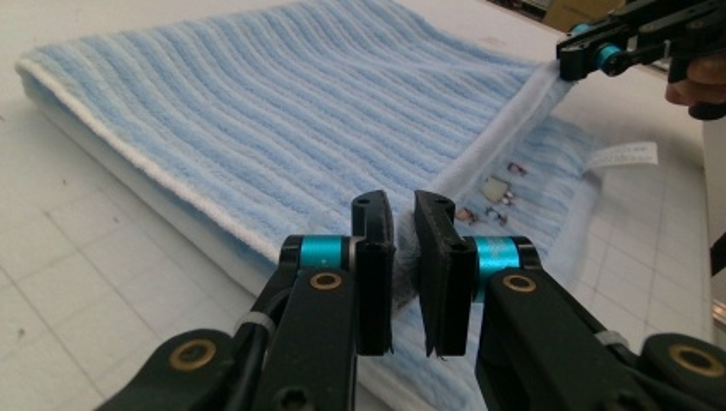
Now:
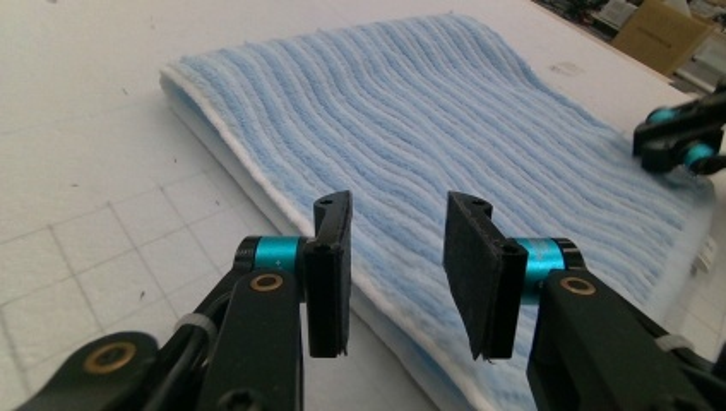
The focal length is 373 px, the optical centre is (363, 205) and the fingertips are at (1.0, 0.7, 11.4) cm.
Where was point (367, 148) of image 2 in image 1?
[275, 137]
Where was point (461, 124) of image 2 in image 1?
[373, 100]
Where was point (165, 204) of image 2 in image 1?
[51, 230]
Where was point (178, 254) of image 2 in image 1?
[68, 281]
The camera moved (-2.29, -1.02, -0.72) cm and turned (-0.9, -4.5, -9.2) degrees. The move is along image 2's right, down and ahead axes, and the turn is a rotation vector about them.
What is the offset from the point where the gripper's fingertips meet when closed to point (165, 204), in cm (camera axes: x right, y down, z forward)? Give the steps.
In image 1: (51, 230)
Lens distortion: small
Without the rotation = (51, 230) rotated by (0.9, 4.5, 9.2) degrees = (98, 178)
Shift in x = 98 − 165 = -67 px
Pixels from centre = 98 − 363 = -265 px
Depth = (focal length × move right − pixels from centre × move ahead) ÷ shift = (373 × (-2.29) − (-265) × (-0.72)) ÷ (-67) = (-854.17 − 190.8) ÷ (-67) = -1044.97 ÷ (-67) = 15.6 cm
Right of the camera = (x − centre x) × depth ÷ focal length = (165 − 363) × 15.6 ÷ 373 = -8.3 cm
Down from the camera = (y − centre y) × depth ÷ focal length = (204 − 205) × 15.6 ÷ 373 = 0.0 cm
Offset = (right, down, depth) − fingertips = (-8.3, 0.0, 15.6) − (1.0, 0.7, 11.4) = (-9.3, -0.7, 4.2) cm
Would closing now pinch that exact spot? no
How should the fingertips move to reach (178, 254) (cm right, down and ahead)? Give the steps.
In image 1: (68, 281)
Lens distortion: small
Without the rotation = (68, 281) rotated by (0.9, 4.5, 9.2) degrees = (106, 228)
Shift in x = 106 − 178 = -72 px
Pixels from centre = 106 − 363 = -257 px
Depth = (focal length × move right − pixels from centre × move ahead) ÷ shift = (373 × (-2.29) − (-257) × (-0.72)) ÷ (-72) = (-854.17 − 185.04) ÷ (-72) = -1039.21 ÷ (-72) = 14.4 cm
Right of the camera = (x − centre x) × depth ÷ focal length = (178 − 363) × 14.4 ÷ 373 = -7.1 cm
Down from the camera = (y − centre y) × depth ÷ focal length = (254 − 205) × 14.4 ÷ 373 = 1.9 cm
Offset = (right, down, depth) − fingertips = (-7.1, 1.9, 14.4) − (1.0, 0.7, 11.4) = (-8.1, 1.2, 3.0) cm
Would closing now pinch that exact spot? no
